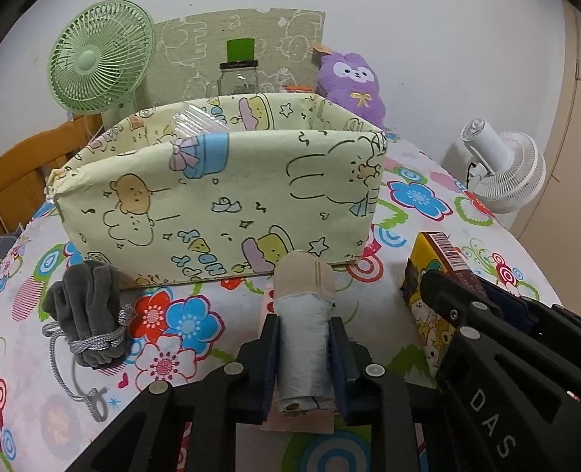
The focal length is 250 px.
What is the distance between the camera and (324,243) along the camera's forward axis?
0.155 m

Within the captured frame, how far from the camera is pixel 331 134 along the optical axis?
109mm

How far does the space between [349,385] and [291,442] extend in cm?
5.6

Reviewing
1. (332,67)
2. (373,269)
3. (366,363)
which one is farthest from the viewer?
(332,67)

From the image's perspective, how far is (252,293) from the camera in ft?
0.513

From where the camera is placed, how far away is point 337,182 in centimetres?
12.6

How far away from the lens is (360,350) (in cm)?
8.5

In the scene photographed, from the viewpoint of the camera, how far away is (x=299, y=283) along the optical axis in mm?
129

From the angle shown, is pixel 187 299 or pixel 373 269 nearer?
pixel 187 299

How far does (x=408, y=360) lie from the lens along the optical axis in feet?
0.389

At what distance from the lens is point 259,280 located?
164 mm

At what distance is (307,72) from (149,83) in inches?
14.74

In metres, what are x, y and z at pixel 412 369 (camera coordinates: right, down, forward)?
(0.070, 0.075, 0.114)

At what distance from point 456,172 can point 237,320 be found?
0.886 metres

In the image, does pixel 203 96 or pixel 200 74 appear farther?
pixel 203 96

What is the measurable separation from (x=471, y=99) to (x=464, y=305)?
2.686 feet

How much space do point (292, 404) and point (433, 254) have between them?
103mm

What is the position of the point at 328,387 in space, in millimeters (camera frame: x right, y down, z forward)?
(15, 61, 87)

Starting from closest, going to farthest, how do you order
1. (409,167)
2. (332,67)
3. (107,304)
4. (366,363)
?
(366,363), (107,304), (409,167), (332,67)

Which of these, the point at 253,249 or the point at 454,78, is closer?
the point at 253,249

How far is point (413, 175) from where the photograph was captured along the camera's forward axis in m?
0.309

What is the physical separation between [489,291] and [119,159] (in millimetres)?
193

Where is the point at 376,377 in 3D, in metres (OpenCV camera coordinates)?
(0.027, 0.045, 0.066)
